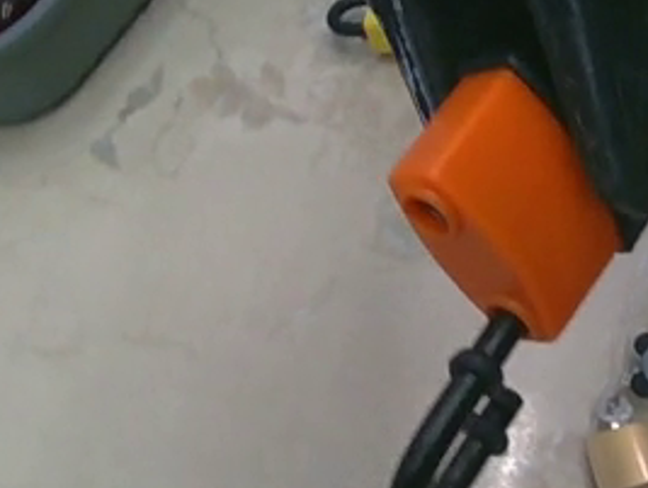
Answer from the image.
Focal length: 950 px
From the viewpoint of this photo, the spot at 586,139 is 0.156 meters away.
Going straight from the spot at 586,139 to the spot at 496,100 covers 0.016 meters.
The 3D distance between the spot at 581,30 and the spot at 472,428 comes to 0.068 meters.
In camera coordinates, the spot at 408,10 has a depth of 0.173 meters.
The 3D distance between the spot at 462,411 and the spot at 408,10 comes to 0.071 meters.
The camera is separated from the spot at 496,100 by 0.157 meters.
